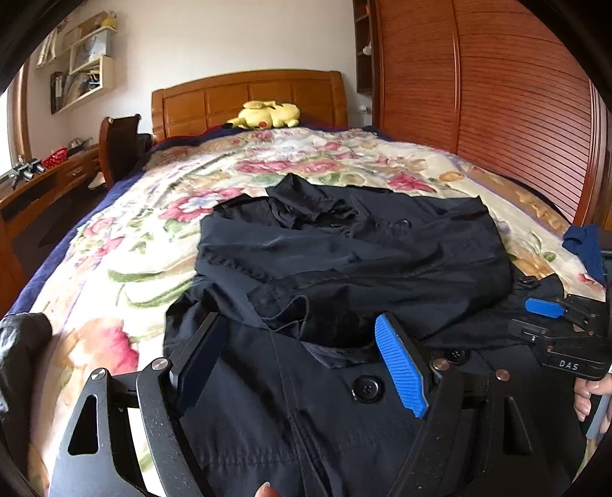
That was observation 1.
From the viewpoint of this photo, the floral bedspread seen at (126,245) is 37.3 centimetres away.
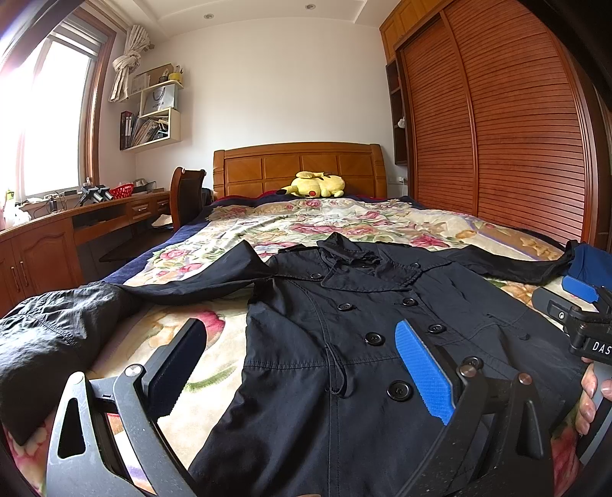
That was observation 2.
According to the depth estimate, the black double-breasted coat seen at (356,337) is 28.8 centimetres from the camera.
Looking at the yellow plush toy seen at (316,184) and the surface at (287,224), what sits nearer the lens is the surface at (287,224).
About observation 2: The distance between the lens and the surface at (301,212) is 145.4 centimetres.
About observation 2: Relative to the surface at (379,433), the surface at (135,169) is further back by 161.6 centimetres.
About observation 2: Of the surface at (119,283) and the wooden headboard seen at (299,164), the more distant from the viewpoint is the wooden headboard seen at (299,164).
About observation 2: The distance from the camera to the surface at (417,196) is 160.2 centimetres.
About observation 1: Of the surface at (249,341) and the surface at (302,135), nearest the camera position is the surface at (249,341).
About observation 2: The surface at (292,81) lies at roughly 168.5 centimetres from the camera.
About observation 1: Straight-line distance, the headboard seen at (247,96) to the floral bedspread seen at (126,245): 148.7 centimetres.
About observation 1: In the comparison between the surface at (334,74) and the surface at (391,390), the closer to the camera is the surface at (391,390).
